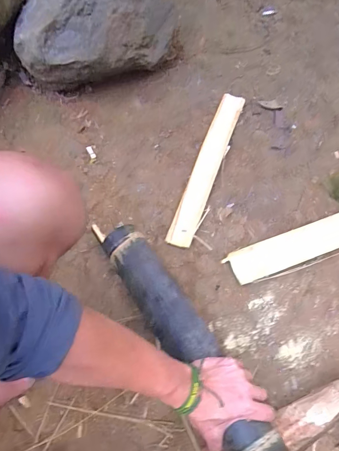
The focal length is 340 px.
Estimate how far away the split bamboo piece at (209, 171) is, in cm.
73.0
